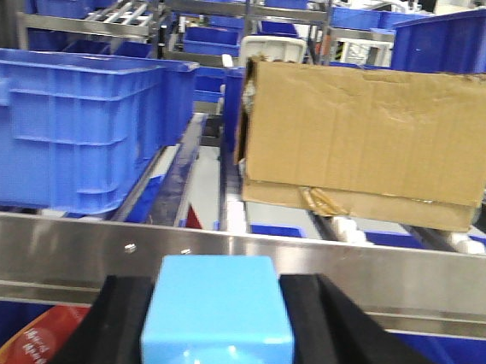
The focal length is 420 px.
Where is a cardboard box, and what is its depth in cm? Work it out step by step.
Position in the image: (383, 144)
Edges: (357, 216), (367, 70)
Size in pixels = √((367 − 357)² + (216 − 70)²) = 146 px
Real size ≈ 18.2 cm
Distance from the camera = focal length × real size ÷ size in pixels = 420 × 18.2 ÷ 146 = 52.4 cm
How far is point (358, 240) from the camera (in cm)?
46.9
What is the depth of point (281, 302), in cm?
9.5
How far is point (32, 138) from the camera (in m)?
0.444
